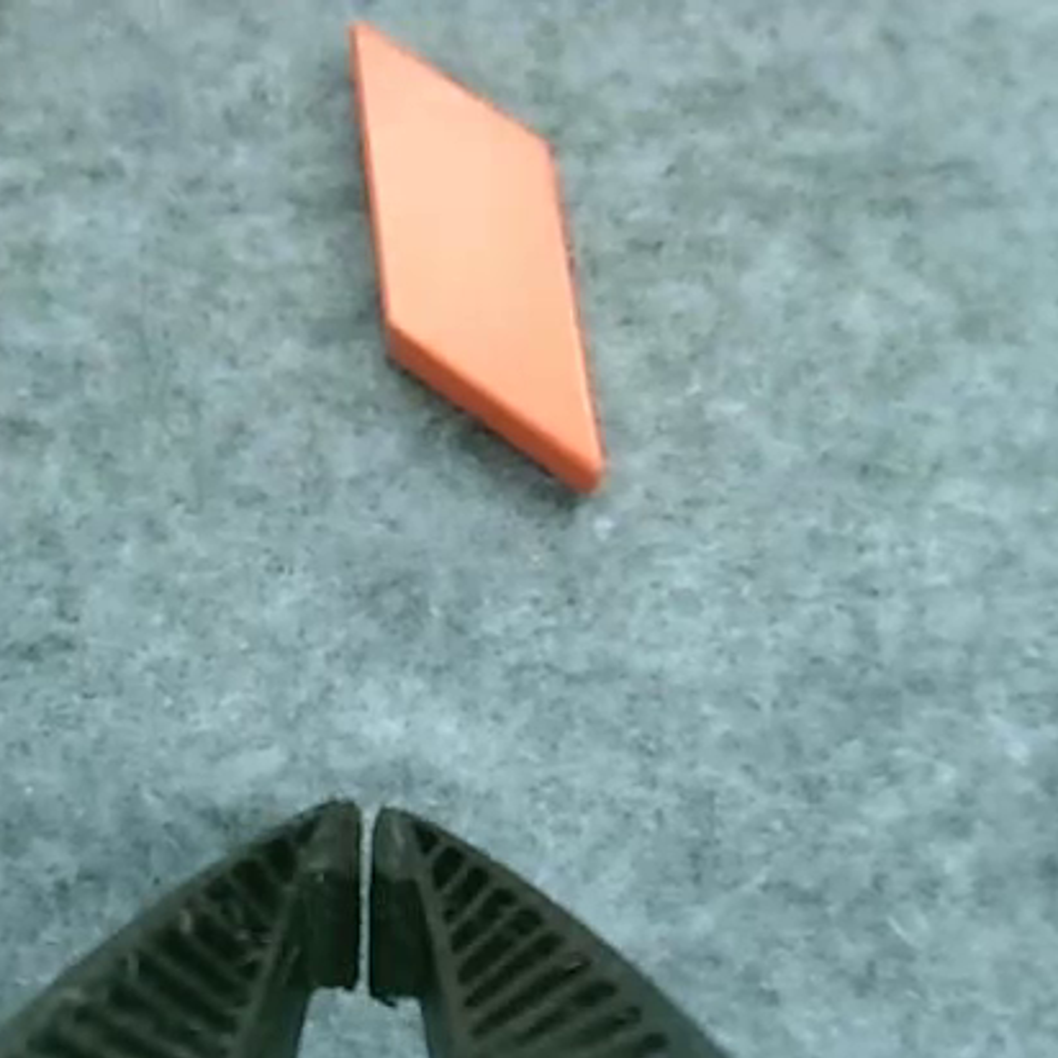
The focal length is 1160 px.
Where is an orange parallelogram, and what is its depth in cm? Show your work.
Position in the image: (481, 250)
Edge pixels: (379, 273), (569, 242)
Size in pixels = √((569 − 379)² + (273 − 242)²) = 193 px
True size ≈ 2.6 cm
Depth = focal length × true size / size in pixels = 1160 × 2.6 / 193 = 15.6 cm
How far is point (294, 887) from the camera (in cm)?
11.2
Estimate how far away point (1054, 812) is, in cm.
14.2
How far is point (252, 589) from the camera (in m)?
0.152
